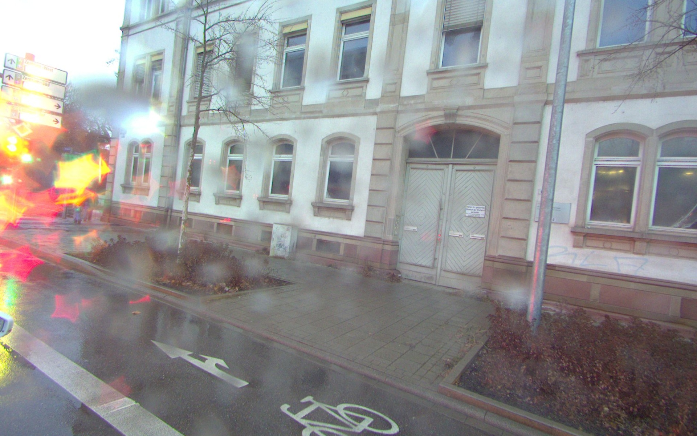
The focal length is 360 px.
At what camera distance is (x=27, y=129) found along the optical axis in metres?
13.5

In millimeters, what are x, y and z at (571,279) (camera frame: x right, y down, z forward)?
(4695, 1055, 7578)

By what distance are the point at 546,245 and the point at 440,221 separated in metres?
2.61

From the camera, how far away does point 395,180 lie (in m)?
9.89

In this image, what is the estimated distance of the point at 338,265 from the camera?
10.6 meters

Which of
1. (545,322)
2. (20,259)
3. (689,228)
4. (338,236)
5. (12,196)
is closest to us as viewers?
(545,322)

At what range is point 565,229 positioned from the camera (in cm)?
774

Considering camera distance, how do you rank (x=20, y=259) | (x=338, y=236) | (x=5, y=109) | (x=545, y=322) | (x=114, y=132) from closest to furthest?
1. (x=545, y=322)
2. (x=20, y=259)
3. (x=338, y=236)
4. (x=5, y=109)
5. (x=114, y=132)

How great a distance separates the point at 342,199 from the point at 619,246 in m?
6.86

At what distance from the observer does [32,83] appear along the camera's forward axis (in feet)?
43.8

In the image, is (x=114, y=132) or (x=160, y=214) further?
(x=114, y=132)

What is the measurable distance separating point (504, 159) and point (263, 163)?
7.91 m

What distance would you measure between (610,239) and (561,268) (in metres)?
1.05

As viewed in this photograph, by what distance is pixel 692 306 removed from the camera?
6.57 m

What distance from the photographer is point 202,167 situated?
14.3 m

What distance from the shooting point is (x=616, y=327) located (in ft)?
22.6

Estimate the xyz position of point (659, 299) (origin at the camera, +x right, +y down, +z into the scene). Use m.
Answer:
(5.88, 1.32, 6.82)

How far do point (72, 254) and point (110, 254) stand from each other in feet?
3.26

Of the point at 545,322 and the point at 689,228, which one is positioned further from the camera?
the point at 689,228

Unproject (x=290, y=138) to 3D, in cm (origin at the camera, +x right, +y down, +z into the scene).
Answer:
(-197, -286, 1194)

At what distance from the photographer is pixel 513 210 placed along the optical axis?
8201 millimetres

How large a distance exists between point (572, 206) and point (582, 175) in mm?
653

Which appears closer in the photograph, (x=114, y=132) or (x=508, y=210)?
(x=508, y=210)
